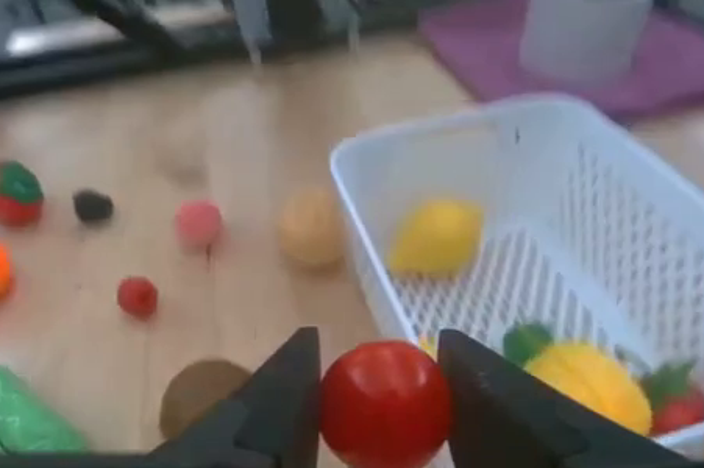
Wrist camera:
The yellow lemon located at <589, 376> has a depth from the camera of 22 centimetres.
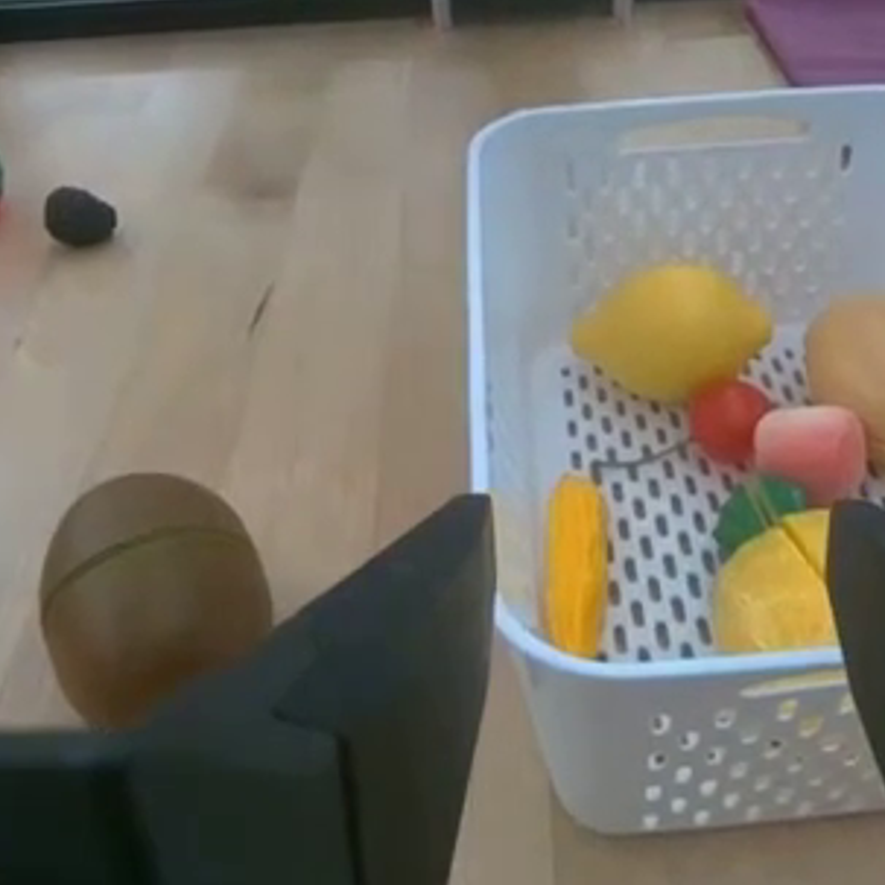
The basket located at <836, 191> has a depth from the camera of 31 centimetres.
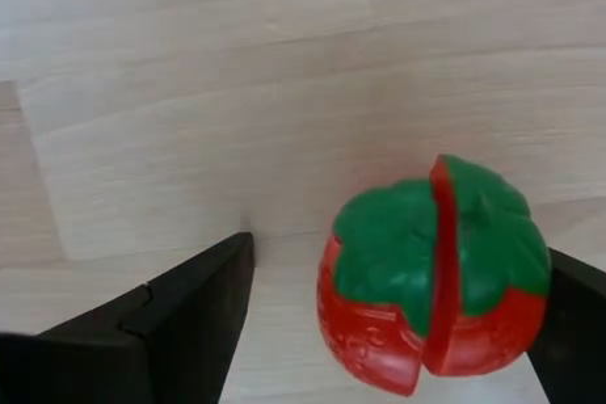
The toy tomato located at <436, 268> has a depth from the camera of 7 centimetres.
